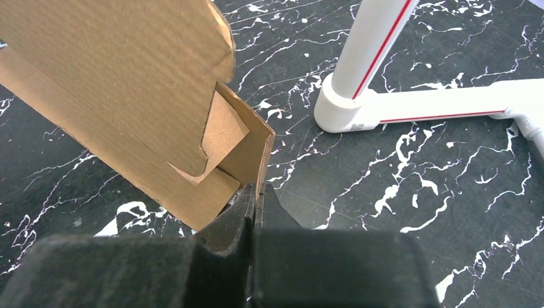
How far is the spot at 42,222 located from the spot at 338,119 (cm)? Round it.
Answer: 22
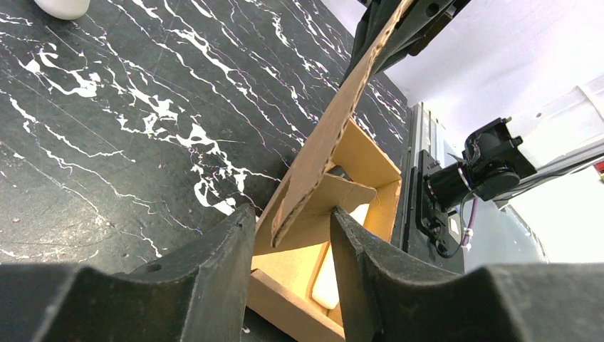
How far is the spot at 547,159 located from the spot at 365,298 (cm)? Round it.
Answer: 45
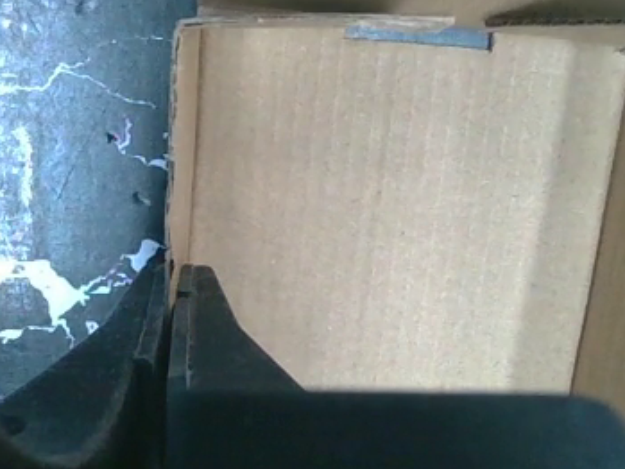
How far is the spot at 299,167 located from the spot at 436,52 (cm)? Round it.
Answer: 4
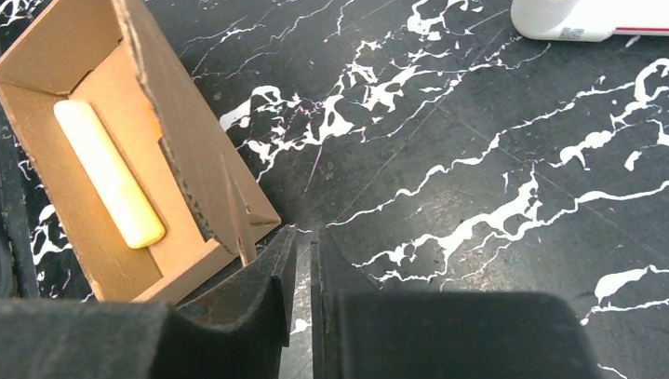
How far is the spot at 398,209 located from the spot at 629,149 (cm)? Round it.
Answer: 12
